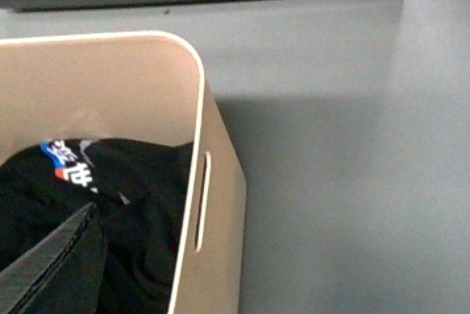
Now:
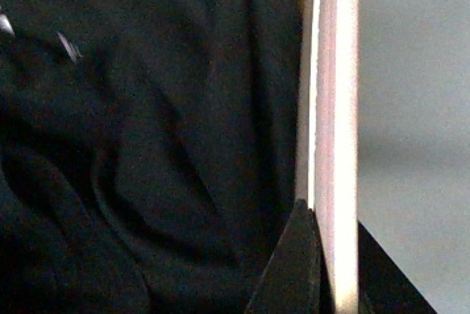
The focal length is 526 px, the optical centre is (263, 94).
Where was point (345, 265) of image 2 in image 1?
on the gripper
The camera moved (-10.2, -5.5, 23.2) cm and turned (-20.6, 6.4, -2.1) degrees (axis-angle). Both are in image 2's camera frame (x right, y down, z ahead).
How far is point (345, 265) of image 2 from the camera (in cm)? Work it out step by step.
In image 1: it moves with the camera, so can't triangulate
Depth by eye: about 7.8 cm
